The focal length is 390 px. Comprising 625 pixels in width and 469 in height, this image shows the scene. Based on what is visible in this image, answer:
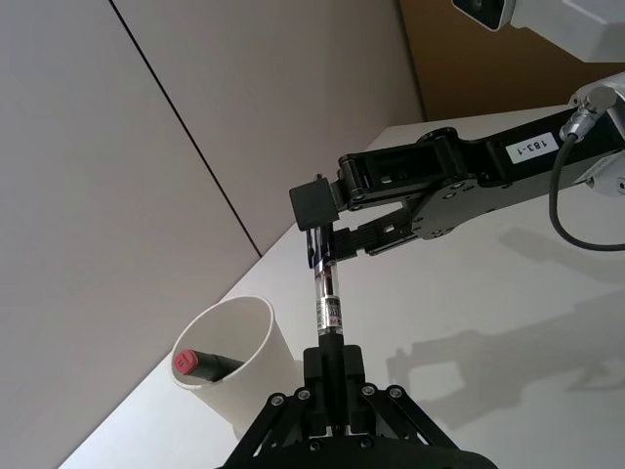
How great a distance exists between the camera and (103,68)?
40.4 cm

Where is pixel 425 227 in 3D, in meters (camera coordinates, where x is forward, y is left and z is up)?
(0.202, -0.059, 0.001)

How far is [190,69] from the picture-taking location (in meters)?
0.48

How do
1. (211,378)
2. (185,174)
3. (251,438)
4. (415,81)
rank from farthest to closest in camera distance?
(415,81)
(185,174)
(211,378)
(251,438)

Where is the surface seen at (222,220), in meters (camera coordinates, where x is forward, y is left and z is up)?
(0.529, 0.126, 0.011)

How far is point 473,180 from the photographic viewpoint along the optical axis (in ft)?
0.53

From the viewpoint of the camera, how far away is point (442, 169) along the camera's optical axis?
0.16 meters

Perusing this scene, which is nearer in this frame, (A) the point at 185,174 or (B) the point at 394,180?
(B) the point at 394,180

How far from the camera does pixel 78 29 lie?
38.5 centimetres

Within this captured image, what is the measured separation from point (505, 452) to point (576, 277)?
0.634 ft

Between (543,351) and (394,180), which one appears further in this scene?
(543,351)

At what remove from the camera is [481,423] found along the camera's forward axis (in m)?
0.28

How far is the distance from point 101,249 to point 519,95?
786 mm

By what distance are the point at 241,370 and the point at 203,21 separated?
435 millimetres

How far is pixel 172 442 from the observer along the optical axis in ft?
1.20

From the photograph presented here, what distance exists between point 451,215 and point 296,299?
30.2 centimetres

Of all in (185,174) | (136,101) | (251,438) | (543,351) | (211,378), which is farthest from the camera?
(185,174)

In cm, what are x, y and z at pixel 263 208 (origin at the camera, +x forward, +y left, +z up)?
(58.1, 7.6, 3.0)

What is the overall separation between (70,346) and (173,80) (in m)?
0.32

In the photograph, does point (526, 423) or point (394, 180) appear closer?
point (394, 180)

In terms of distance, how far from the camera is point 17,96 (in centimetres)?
35.3

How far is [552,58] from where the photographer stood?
69.2 centimetres

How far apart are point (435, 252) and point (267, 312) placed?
0.24m
